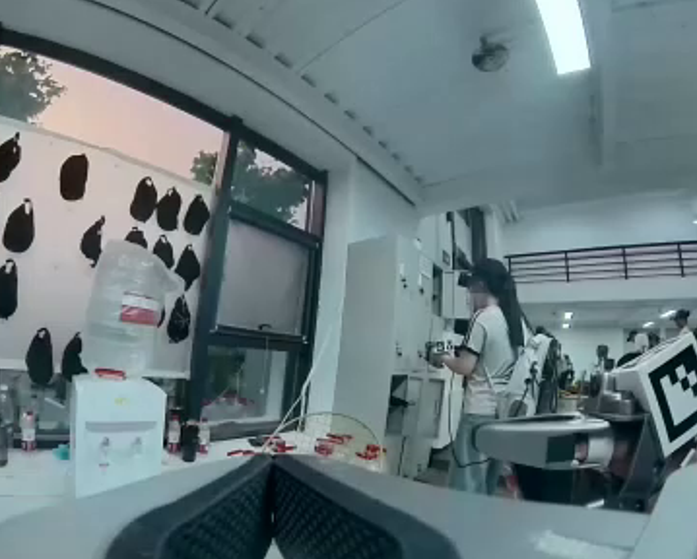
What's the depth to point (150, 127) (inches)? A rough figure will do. Approximately 56 inches.
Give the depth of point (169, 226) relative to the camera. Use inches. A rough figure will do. Depth: 58 inches.
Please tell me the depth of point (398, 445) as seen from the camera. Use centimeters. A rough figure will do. Depth: 189 centimeters.
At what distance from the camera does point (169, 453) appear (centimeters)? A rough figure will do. Point (169, 453) sits about 116 centimeters away.
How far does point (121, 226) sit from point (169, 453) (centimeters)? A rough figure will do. Straight line: 127 centimeters.
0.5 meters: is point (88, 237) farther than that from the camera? Yes.
